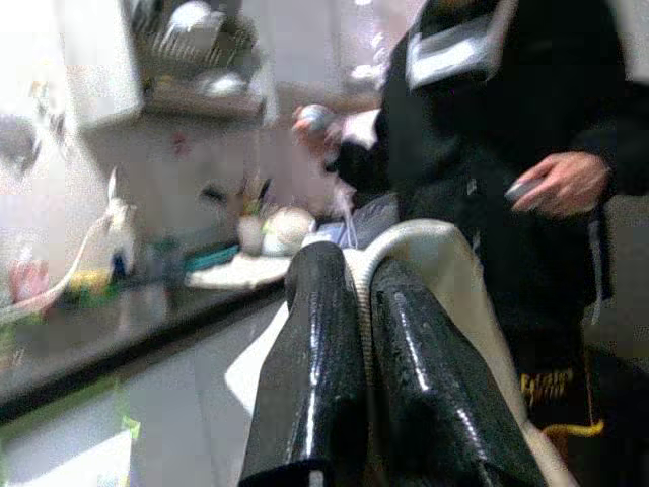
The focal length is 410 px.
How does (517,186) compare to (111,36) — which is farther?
(111,36)

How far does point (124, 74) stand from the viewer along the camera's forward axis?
1.04 meters

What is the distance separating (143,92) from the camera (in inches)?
42.82

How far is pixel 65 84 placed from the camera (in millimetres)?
1176

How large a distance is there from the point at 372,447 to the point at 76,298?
45.79 inches

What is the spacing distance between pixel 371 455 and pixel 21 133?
1343 millimetres

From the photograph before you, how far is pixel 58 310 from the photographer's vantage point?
100.2 cm

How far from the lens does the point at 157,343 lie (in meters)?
0.80

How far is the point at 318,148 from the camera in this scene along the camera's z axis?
0.89m

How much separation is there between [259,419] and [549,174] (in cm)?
56.1

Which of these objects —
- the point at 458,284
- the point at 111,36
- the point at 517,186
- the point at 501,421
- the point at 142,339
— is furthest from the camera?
the point at 111,36

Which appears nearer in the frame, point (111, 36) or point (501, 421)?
point (501, 421)

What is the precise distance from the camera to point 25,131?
1.10 metres

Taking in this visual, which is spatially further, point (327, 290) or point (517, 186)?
point (517, 186)

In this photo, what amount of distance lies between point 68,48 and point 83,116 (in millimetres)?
182

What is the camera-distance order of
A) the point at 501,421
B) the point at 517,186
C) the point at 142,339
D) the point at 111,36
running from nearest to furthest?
the point at 501,421 < the point at 517,186 < the point at 142,339 < the point at 111,36

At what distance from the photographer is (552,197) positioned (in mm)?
517

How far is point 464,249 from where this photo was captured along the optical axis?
0.11m

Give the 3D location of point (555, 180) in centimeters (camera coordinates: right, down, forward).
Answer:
(28.8, -7.1, 50.8)

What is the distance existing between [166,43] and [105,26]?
194 millimetres

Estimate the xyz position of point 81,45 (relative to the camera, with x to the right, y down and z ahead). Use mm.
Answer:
(-647, -515, 1101)

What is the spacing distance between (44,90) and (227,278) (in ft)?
2.37

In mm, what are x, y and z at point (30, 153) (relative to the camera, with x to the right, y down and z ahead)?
(-787, -225, 1107)
